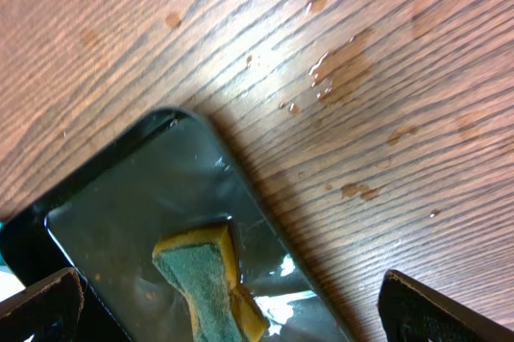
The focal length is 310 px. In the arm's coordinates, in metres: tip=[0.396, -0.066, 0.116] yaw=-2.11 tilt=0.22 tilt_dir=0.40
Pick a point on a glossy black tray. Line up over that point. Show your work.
Glossy black tray: at (161, 183)
Where the gripper would land: (261, 170)
Error right in the image ~ -0.071 m
Error up in the image ~ -0.013 m
Image right, in the arm's axes = (cos(yaw), sin(yaw)) = (cos(-2.11), sin(-2.11)) = (-0.513, -0.858)
Image up, in the arm's axes = (-sin(yaw), cos(yaw)) = (0.858, -0.513)
Move = error right * image right + error up * image up = -0.071 * (-0.513, -0.858) + (-0.013) * (0.858, -0.513) = (0.025, 0.068) m
New position = tip + move = (0.396, -0.066) + (0.025, 0.068) = (0.421, 0.002) m
Length of the move = sqrt(0.025**2 + 0.068**2) = 0.072 m
Lined up before the move (within 0.02 m)? 0.072 >= 0.02, so no
